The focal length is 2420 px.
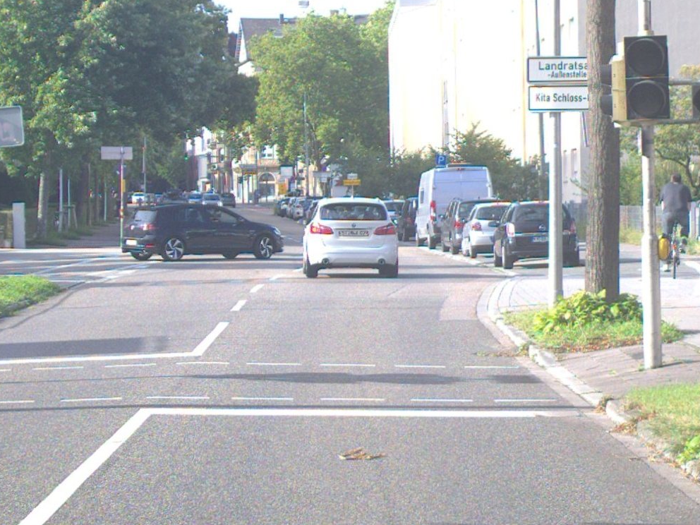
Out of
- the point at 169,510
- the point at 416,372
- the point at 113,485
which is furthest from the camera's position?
the point at 416,372

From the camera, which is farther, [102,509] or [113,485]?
[113,485]

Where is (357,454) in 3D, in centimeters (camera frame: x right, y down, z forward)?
(5, 123, 1569)

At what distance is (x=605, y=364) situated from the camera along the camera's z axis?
938 inches

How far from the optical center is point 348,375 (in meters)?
23.3

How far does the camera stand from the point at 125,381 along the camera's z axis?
22.5 meters

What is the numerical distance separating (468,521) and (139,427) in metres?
5.82

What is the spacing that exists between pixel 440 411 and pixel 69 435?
11.5 feet

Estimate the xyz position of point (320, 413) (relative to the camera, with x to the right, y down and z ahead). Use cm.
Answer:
(-23, 118, 1894)

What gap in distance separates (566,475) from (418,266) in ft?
104

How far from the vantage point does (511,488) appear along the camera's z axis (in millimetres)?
13734

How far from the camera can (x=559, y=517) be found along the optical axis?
1254cm

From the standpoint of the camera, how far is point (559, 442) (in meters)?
16.6

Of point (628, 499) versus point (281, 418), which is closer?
point (628, 499)

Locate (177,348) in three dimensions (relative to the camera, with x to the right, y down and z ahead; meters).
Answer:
(-1.95, 0.97, 27.31)

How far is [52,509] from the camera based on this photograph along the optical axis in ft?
41.1

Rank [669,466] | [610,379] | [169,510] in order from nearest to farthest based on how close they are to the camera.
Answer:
[169,510] → [669,466] → [610,379]

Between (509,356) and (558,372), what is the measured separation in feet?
7.17

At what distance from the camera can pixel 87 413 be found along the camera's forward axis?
19.1 m

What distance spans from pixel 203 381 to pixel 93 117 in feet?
190

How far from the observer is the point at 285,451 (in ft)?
52.2

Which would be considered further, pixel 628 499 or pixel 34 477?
pixel 34 477

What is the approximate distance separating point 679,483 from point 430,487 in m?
1.48
